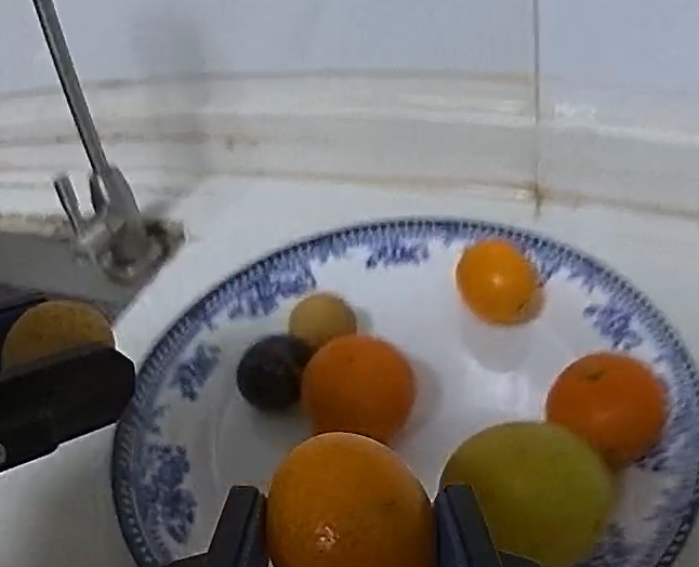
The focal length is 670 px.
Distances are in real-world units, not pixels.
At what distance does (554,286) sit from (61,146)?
0.37 m

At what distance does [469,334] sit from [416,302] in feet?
0.10

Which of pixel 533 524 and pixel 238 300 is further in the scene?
pixel 238 300

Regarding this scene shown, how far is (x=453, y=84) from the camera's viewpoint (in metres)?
0.35

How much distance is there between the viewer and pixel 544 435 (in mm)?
179

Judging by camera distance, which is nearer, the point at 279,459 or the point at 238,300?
the point at 279,459

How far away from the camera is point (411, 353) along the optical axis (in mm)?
274

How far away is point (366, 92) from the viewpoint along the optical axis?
370 millimetres

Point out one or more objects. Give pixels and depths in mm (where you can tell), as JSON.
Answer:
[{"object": "small tan fruit", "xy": [321, 319]}, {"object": "green apple", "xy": [529, 489], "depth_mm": 168}, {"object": "dark plum", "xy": [272, 369], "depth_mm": 246}, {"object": "orange", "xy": [351, 525], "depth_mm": 108}]

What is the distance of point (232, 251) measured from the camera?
35.8cm

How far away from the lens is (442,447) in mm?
234

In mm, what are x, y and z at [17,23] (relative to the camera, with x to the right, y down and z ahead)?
(-243, -195, 423)

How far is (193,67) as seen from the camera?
40.1 centimetres

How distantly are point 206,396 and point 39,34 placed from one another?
1.064 feet

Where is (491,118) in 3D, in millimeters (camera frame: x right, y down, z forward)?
(76, -88, 344)

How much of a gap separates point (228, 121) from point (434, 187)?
13.4 centimetres

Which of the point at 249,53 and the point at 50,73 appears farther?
the point at 50,73

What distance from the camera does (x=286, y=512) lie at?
0.11 metres
